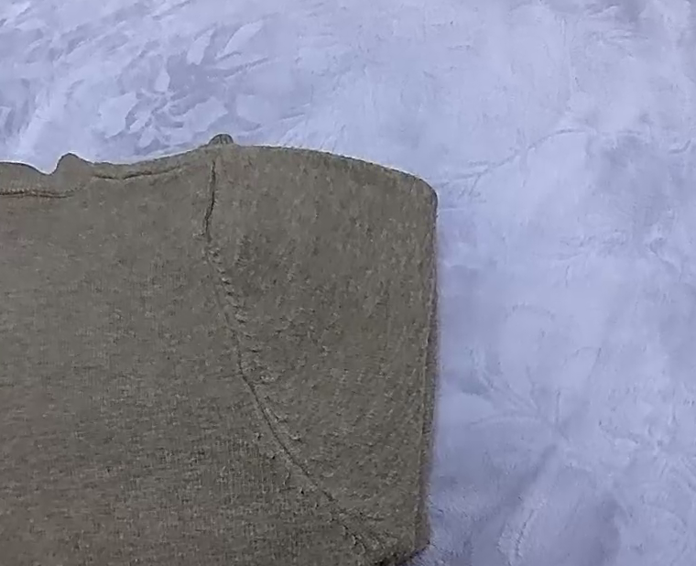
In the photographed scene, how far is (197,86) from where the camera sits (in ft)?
1.05

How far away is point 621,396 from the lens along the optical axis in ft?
0.77

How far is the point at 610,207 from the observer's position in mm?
277

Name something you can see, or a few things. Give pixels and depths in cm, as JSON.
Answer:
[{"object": "lavender blanket", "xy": [652, 268], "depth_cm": 26.2}, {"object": "olive-brown knit garment", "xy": [189, 452], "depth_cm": 19.9}]

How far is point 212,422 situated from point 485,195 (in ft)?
0.56

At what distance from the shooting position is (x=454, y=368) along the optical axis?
23.9 cm

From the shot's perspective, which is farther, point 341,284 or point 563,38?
point 563,38

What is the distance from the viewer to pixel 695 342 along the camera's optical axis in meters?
0.24

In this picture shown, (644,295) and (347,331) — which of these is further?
(644,295)

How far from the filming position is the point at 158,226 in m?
0.25

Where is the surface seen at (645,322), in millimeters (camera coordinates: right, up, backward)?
(144, -11, -249)

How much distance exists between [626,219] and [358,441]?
0.619 ft

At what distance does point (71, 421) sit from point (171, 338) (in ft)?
0.17

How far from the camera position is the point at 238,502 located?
191mm

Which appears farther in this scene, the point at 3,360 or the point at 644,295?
the point at 644,295

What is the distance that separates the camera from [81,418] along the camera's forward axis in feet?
0.67

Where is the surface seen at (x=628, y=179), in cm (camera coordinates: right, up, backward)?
(15.3, 6.6, -28.4)

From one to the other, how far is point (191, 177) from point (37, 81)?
0.613ft
